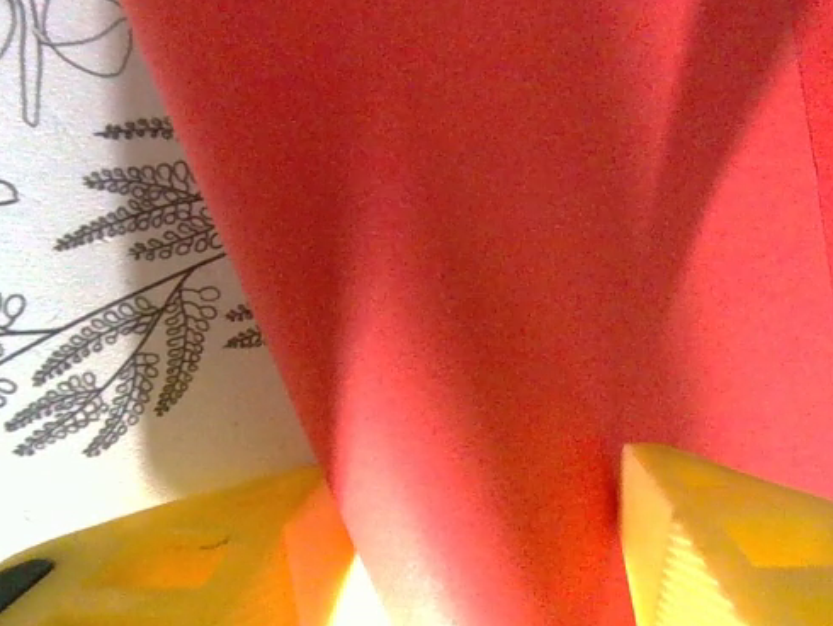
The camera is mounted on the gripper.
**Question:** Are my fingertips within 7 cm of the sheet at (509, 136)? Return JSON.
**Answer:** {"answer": true}

